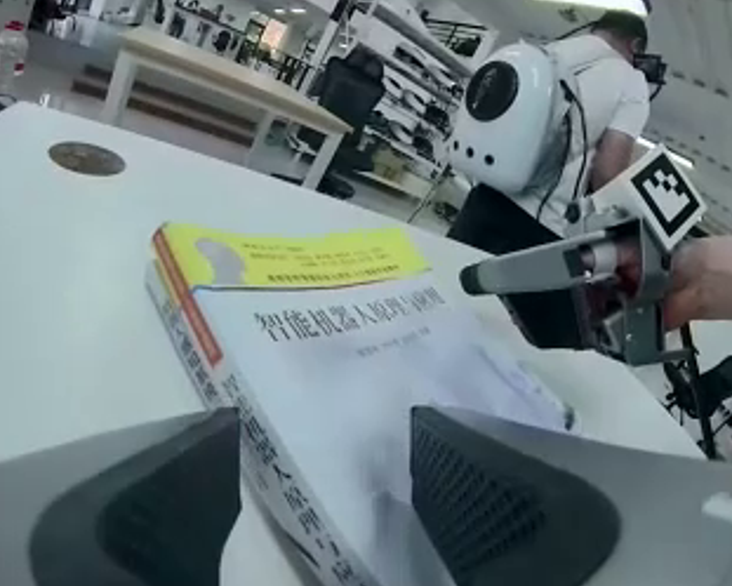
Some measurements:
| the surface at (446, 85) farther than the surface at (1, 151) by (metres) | 3.61 |
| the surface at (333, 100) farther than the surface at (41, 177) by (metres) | 2.18 |
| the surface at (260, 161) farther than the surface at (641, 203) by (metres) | 2.63 |
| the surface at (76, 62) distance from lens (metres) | 2.14 |
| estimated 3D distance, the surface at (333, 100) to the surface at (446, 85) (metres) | 2.14 |
